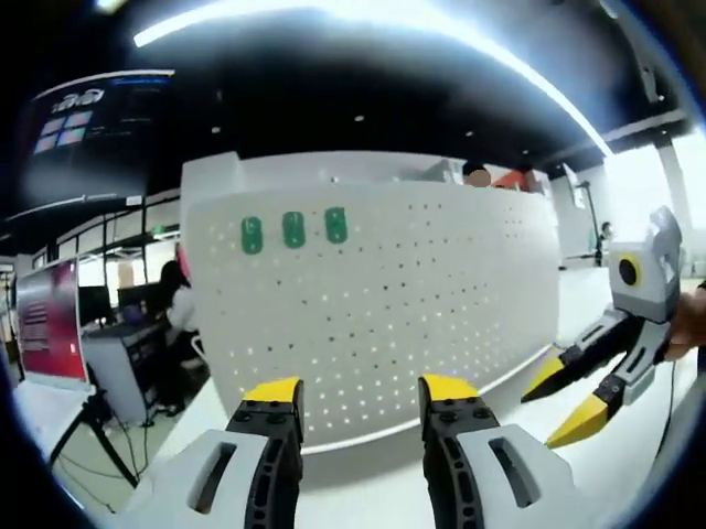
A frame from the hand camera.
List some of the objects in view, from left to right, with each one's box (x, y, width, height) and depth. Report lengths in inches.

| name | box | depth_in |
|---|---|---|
| white pegboard | [186, 183, 373, 267] | 11.3 |
| green plastic hook | [240, 217, 24, 38] | 9.9 |
| green plastic hook | [282, 212, 24, 37] | 10.5 |
| green plastic hook | [324, 207, 23, 37] | 11.0 |

